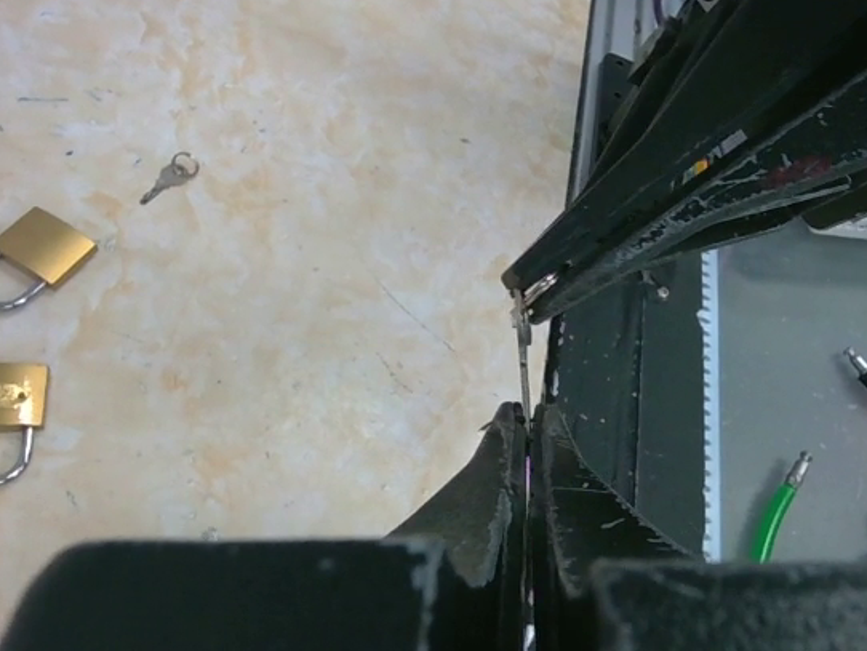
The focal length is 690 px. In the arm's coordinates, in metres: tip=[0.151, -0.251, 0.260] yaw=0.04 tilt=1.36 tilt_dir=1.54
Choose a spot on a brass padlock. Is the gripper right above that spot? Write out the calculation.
Brass padlock: pixel (45, 247)
Spot straight below the gripper: (375, 580)
Offset right in the image ≈ -0.188 m
Offset up in the image ≈ 0.152 m
Image right, in the arm's axes = (cos(yaw), sin(yaw)) = (cos(0.04), sin(0.04)) = (0.999, 0.040)
Image up, in the arm's axes = (-sin(yaw), cos(yaw)) = (-0.040, 0.999)
Move = offset right × image right + offset up × image up = -0.188 × (0.999, 0.040) + 0.152 × (-0.040, 0.999) = (-0.194, 0.144) m
New position = tip + move = (0.151, -0.251) + (-0.194, 0.144) = (-0.043, -0.107) m
Length of the move = √((-0.194)² + 0.144²) = 0.242 m
Lined up (within 0.02 m)? 0.242 ≥ 0.02, so no
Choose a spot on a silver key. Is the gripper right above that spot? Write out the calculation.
Silver key: pixel (181, 170)
Spot straight below the gripper: (375, 580)
Offset right in the image ≈ -0.139 m
Offset up in the image ≈ 0.225 m
Image right, in the arm's axes = (cos(yaw), sin(yaw)) = (cos(0.04), sin(0.04)) = (0.999, 0.040)
Image up, in the arm's axes = (-sin(yaw), cos(yaw)) = (-0.040, 0.999)
Move = offset right × image right + offset up × image up = -0.139 × (0.999, 0.040) + 0.225 × (-0.040, 0.999) = (-0.148, 0.219) m
New position = tip + move = (0.151, -0.251) + (-0.148, 0.219) = (0.003, -0.032) m
Length of the move = √((-0.148)² + 0.219²) = 0.264 m
Lined up (within 0.02 m)? 0.264 ≥ 0.02, so no
